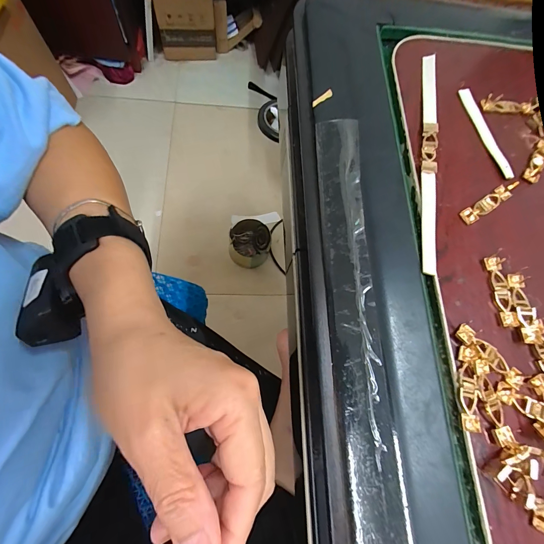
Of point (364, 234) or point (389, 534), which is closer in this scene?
point (389, 534)

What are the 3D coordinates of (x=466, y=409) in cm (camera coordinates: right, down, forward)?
(11.9, 8.5, 18.3)

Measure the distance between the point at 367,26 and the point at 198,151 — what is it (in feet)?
3.12

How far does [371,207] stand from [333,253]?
0.05m

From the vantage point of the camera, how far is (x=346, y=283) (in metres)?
0.21

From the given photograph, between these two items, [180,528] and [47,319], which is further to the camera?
[47,319]

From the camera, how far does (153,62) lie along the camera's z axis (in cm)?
118.0

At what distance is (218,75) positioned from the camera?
1204 mm

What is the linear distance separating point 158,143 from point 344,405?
1323 mm

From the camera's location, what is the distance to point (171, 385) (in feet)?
0.45

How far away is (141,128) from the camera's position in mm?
1205

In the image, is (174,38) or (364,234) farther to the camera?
(174,38)

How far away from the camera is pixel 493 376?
19.3 centimetres

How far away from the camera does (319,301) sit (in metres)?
0.22

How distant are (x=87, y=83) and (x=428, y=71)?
1.30m

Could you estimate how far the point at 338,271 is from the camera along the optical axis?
0.21 meters

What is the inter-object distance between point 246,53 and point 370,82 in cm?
123.4

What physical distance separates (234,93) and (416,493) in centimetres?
135.0

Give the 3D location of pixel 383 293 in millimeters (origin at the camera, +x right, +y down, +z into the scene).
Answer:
(77, 15, 207)

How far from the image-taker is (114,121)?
3.851ft

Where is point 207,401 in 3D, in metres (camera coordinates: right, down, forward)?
(-0.030, 0.060, 0.139)

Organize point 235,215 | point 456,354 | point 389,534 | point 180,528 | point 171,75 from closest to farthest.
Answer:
1. point 180,528
2. point 389,534
3. point 456,354
4. point 235,215
5. point 171,75

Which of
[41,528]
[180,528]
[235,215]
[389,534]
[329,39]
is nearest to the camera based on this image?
[180,528]
